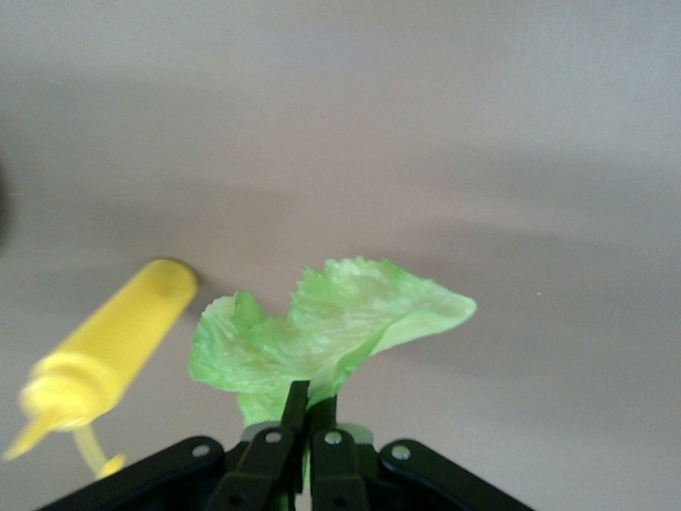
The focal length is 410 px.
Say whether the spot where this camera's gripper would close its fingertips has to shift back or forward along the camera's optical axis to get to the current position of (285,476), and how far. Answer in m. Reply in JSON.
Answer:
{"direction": "back", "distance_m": 0.057}

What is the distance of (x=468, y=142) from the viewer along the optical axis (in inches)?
11.73

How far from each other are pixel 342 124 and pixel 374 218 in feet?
0.25

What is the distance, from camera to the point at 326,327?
157mm

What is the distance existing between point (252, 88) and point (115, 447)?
425 mm

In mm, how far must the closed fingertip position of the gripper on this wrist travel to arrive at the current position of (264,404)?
21

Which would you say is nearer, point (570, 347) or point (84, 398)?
point (84, 398)

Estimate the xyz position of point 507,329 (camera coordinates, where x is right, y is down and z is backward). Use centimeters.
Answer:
(14.7, 6.5, -36.7)

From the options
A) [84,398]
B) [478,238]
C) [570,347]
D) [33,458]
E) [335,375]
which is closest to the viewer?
[335,375]

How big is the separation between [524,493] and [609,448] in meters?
0.11

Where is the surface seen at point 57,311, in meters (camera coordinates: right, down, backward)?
(-0.268, 0.051, -0.384)

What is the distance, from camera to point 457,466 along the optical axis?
0.10m

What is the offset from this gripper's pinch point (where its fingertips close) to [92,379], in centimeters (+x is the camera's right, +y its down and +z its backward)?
(-13.4, 1.1, -7.1)

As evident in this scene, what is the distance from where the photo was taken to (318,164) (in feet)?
1.02

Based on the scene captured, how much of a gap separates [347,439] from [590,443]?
42.5 centimetres

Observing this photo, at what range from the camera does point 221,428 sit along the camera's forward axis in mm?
441

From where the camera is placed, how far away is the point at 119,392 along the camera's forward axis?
24.8 centimetres

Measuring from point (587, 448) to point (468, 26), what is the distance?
42.5cm

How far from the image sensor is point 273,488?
0.302 ft

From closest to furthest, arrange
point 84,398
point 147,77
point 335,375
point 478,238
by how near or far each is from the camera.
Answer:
point 335,375, point 84,398, point 147,77, point 478,238

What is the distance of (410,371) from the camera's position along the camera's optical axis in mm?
393

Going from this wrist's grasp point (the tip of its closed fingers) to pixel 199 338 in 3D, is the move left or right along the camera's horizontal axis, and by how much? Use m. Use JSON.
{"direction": "left", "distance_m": 0.049}

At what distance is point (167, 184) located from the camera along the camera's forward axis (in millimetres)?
323

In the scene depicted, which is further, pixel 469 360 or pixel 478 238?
pixel 469 360

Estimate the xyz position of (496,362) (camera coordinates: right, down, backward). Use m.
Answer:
(0.143, 0.098, -0.384)

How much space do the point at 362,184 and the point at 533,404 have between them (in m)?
0.28
